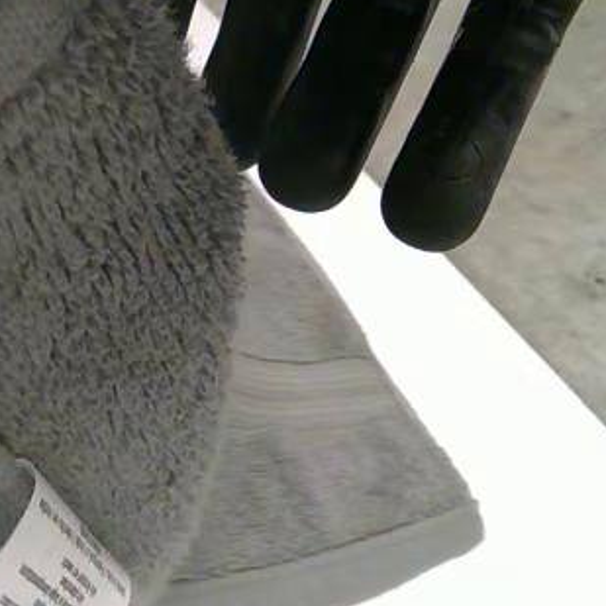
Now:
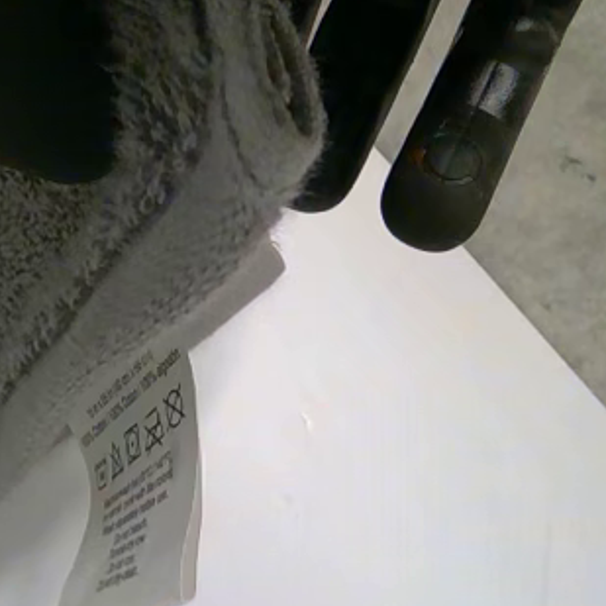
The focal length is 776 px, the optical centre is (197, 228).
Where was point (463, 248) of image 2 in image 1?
out of view
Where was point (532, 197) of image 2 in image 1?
out of view
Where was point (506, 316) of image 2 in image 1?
out of view
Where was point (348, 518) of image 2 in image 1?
out of view
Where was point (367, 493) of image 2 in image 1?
out of view
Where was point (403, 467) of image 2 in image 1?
out of view
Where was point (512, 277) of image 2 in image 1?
out of view
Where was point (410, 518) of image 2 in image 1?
out of view
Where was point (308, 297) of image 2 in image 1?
out of view
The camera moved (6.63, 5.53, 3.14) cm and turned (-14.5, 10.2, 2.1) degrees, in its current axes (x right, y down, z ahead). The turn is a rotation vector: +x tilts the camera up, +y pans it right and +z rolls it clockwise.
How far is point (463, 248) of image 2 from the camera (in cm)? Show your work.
Same point in image 1: out of view, so can't triangulate
Depth by eye: about 64.3 cm
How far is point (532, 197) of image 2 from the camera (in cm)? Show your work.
Same point in image 1: out of view, so can't triangulate
Depth by eye: about 61.0 cm
